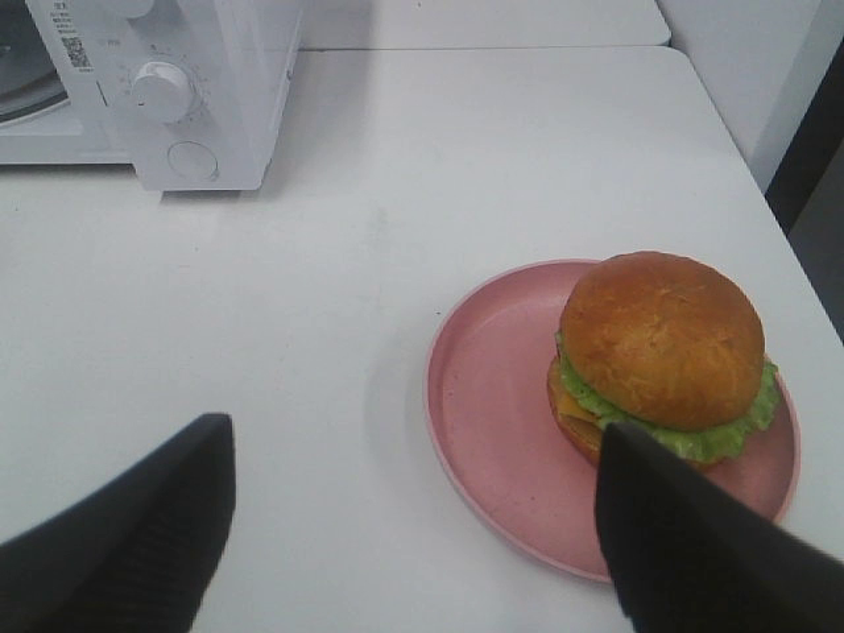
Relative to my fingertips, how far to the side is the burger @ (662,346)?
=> right 119 millimeters
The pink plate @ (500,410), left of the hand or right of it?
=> right
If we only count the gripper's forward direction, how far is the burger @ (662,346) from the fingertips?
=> 186 millimeters
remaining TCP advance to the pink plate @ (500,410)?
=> 241 millimeters
